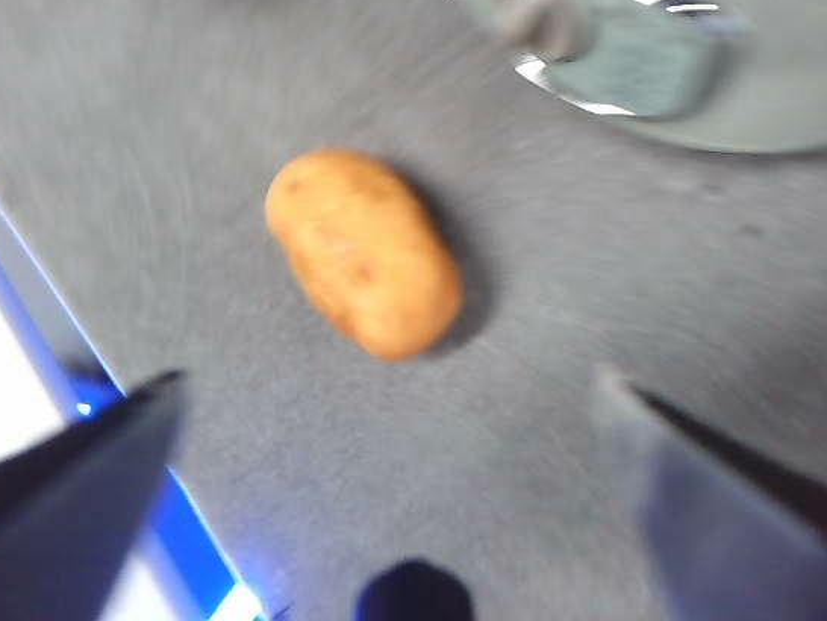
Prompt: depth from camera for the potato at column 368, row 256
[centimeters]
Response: Depth: 26.4 centimeters.

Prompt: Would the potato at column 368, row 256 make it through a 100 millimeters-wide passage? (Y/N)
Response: Y

